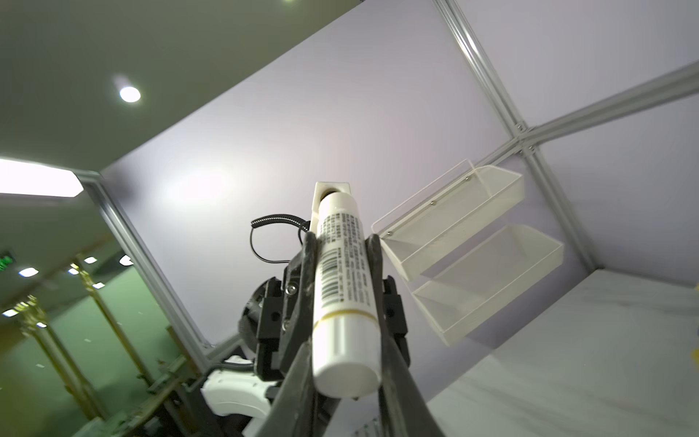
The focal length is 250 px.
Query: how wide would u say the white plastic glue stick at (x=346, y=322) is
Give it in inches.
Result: 0.9 inches or so.
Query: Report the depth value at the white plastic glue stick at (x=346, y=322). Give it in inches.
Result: That's 3.3 inches.
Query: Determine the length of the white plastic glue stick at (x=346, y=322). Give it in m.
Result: It comes to about 0.095 metres.
